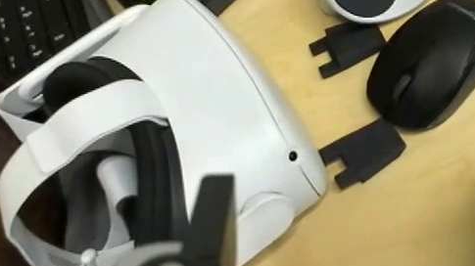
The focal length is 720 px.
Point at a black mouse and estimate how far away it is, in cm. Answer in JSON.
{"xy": [445, 49], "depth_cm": 42.5}
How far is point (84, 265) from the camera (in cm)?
42.5
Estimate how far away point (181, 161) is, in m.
0.380
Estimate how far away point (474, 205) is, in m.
0.411
